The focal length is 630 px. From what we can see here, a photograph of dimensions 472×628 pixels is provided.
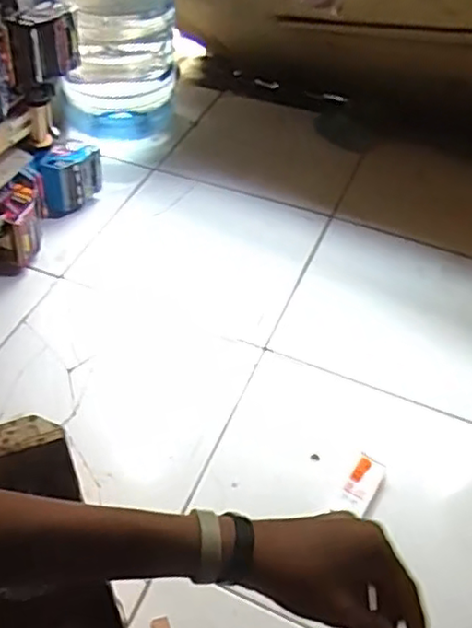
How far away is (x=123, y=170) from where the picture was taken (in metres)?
1.414

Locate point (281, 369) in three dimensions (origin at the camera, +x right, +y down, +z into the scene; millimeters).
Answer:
(70, 92, 1043)

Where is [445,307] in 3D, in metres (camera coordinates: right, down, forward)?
(0.355, -0.008, 1.164)

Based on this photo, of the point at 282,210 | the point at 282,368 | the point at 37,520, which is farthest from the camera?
the point at 282,210

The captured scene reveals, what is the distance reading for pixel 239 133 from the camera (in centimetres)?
164.4

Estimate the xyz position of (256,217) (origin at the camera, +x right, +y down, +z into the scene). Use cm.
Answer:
(3.6, -18.9, 129.4)

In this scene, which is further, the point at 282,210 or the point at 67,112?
the point at 67,112

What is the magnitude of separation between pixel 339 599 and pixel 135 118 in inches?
48.01

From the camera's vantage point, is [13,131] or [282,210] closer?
[13,131]

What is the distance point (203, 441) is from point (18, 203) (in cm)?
54.2

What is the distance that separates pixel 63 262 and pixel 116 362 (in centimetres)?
29.6

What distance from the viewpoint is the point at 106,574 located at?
39.0 cm

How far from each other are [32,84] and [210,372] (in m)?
0.574

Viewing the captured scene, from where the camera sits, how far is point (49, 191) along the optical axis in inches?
47.75

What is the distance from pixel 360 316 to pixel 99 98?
795 millimetres

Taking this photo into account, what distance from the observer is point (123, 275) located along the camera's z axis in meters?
1.169

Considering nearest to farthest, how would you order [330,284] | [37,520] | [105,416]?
[37,520]
[105,416]
[330,284]

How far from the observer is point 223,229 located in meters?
1.263

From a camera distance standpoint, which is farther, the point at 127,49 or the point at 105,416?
the point at 127,49

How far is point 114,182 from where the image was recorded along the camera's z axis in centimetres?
140.7

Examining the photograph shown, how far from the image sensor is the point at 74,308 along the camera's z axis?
110.4 cm

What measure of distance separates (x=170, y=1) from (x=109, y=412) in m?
0.865

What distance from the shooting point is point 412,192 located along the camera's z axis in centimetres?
140.0
